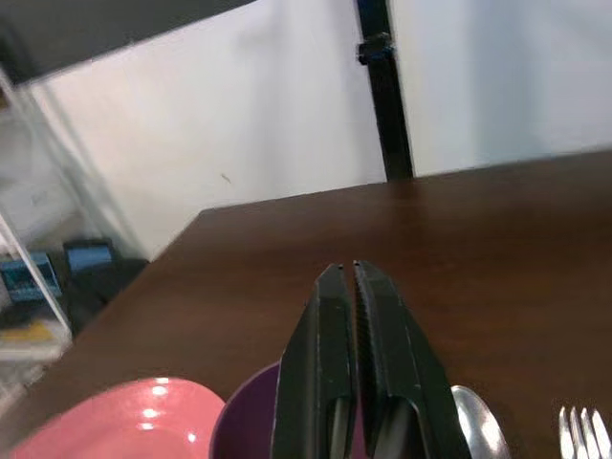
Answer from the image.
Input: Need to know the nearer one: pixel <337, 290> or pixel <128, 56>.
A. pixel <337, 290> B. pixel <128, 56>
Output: A.
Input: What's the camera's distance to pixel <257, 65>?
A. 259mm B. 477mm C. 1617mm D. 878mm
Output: D.
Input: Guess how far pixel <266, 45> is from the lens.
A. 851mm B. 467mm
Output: A.
